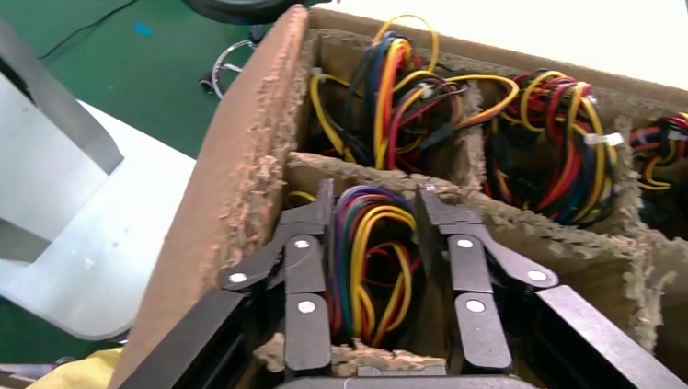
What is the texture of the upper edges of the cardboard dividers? Rough, torn and frayed
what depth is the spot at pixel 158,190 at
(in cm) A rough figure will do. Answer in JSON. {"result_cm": 86}
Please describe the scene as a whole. A dark two-fingered gripper reaches into a compartment of a divided cardboard box, around a bundle of multicoloured wires. Other compartments behind it hold further bundles of wires. A green floor and a white surface are visible to the left.
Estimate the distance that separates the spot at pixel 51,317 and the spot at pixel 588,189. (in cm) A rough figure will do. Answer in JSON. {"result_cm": 89}
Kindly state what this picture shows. The picture shows a robotic gripper positioned around a bundle of coloured wires inside a partitioned cardboard box.
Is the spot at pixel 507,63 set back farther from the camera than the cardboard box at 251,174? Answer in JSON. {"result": true}
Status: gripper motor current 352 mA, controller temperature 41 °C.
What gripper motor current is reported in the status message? 352 mA
